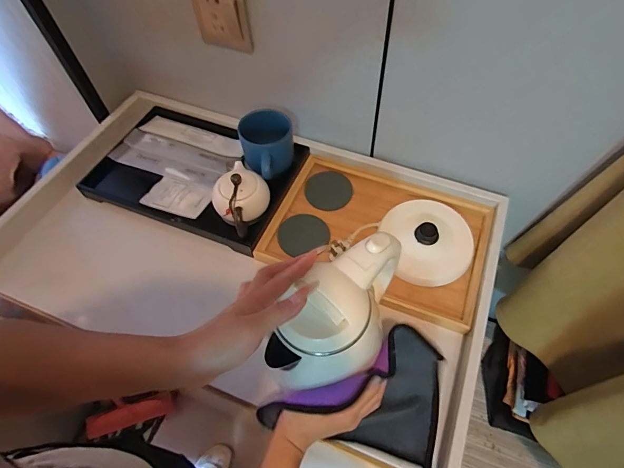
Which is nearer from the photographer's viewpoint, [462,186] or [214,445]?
[462,186]

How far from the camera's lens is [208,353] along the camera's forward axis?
296mm

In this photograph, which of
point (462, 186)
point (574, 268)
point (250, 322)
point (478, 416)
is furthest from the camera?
point (478, 416)

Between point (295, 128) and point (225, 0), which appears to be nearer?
point (225, 0)

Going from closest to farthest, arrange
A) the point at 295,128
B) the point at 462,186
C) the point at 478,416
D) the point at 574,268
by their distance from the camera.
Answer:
1. the point at 574,268
2. the point at 462,186
3. the point at 295,128
4. the point at 478,416

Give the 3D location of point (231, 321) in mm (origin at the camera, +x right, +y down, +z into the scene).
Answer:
(-65, 71, 310)

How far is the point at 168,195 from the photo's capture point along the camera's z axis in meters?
0.643

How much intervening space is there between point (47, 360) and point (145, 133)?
519 millimetres

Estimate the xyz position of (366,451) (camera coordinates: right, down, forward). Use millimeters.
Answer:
(66, 262, 449)

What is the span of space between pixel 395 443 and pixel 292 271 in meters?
0.264

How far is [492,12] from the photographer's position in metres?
0.474

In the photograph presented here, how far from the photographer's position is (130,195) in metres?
0.657

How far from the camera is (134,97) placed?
755 millimetres

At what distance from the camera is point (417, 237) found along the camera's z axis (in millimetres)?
572

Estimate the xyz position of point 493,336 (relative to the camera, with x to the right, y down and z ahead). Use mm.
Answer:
(443, 250, 888)

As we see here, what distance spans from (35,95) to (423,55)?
2.673 ft

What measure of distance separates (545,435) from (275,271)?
0.539 meters

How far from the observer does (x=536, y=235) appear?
0.603m

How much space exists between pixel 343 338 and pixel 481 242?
351 millimetres

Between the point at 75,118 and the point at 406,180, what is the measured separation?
0.763 meters

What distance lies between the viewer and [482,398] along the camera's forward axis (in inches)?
32.23

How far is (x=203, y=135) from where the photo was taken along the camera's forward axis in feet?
2.383

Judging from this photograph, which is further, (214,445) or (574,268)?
(214,445)
